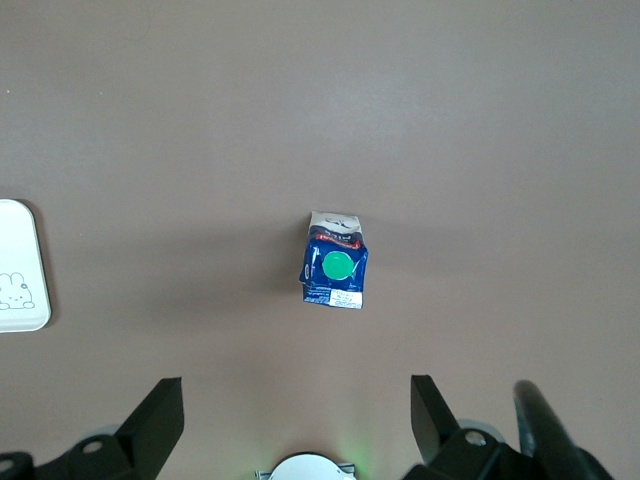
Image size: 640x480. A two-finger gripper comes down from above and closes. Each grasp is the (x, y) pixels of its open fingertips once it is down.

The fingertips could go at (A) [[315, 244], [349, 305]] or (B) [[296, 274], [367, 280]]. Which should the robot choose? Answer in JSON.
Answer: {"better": "B", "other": "slips"}

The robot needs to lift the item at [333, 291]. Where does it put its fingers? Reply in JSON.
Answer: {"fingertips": [[296, 259], [370, 272]]}

